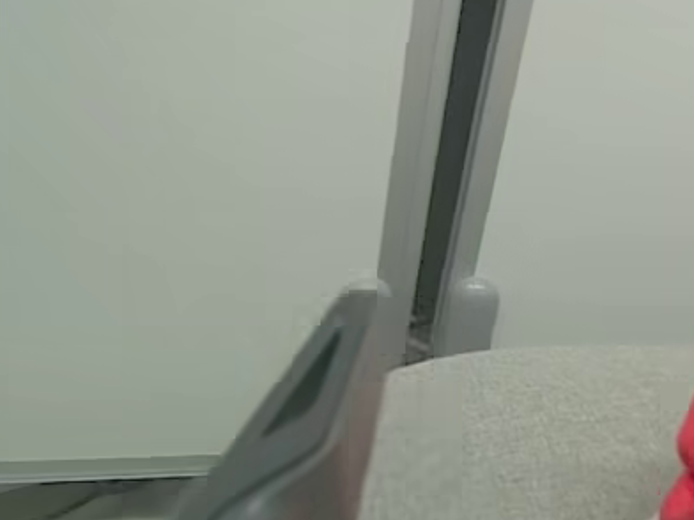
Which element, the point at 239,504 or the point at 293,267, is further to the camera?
the point at 293,267

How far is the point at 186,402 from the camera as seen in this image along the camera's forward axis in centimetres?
68.2

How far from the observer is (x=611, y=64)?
1.919 feet

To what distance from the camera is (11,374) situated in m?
0.66

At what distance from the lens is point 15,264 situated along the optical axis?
615 millimetres

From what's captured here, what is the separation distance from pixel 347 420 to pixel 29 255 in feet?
1.84

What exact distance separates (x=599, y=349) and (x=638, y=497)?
4.98 inches

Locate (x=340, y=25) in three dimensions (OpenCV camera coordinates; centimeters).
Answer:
(-0.2, -14.5, 55.7)

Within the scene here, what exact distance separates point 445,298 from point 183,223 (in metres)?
0.19

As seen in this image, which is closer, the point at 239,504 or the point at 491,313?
the point at 239,504

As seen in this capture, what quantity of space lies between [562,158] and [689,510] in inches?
18.15

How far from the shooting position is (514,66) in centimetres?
58.2

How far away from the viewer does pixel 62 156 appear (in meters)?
0.58

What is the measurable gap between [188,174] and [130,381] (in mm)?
166

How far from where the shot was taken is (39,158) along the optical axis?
582 millimetres

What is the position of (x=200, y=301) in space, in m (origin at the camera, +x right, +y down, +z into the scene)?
(-0.097, 0.029, 0.642)

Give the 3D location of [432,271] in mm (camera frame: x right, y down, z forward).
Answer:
(64, 8, 660)

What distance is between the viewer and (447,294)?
66.6cm

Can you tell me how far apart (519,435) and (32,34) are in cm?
37.7

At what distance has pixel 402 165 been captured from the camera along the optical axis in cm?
60.7
